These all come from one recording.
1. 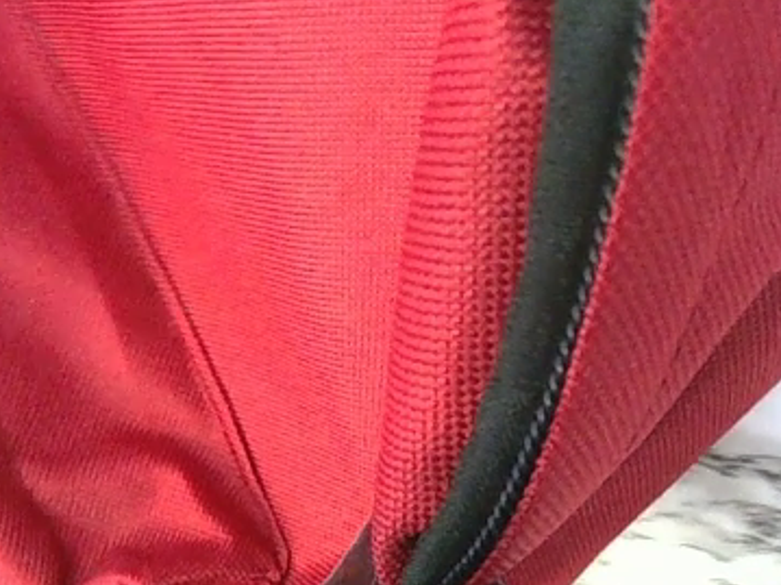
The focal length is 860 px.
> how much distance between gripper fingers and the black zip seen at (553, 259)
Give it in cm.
7.4
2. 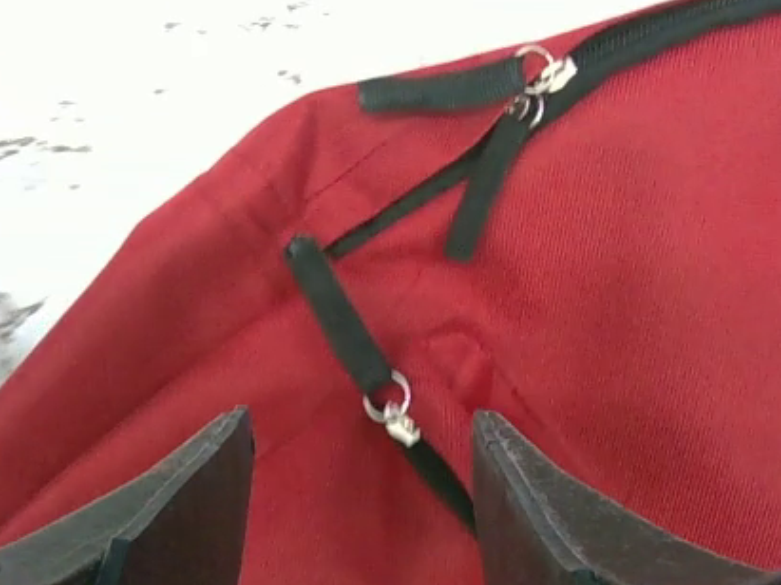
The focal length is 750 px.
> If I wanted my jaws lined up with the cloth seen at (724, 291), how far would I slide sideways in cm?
right: 9.7
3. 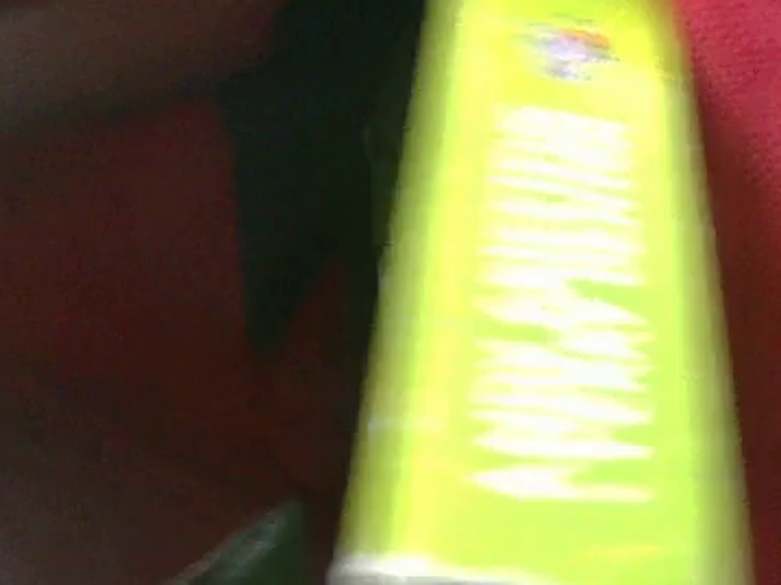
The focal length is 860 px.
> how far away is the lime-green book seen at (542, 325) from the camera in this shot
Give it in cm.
8.6
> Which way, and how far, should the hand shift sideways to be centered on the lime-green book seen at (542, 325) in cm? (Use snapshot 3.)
right: 1.4
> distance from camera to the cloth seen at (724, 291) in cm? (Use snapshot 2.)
19.9
